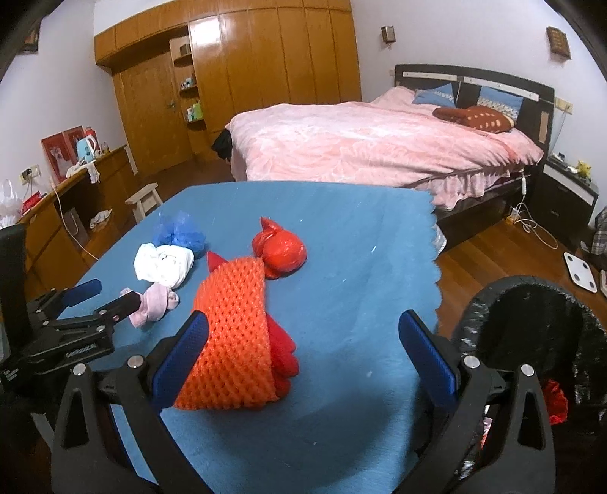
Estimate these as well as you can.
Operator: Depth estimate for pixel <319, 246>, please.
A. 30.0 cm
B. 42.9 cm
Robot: A. 30.0 cm
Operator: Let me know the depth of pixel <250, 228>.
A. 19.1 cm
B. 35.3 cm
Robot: B. 35.3 cm
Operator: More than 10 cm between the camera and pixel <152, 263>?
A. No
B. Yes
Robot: B. Yes
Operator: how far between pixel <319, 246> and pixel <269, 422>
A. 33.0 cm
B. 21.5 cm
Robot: B. 21.5 cm
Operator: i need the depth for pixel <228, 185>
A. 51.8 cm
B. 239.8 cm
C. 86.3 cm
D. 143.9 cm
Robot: A. 51.8 cm
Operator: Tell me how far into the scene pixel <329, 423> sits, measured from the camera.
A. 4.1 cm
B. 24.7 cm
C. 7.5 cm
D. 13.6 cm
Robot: D. 13.6 cm
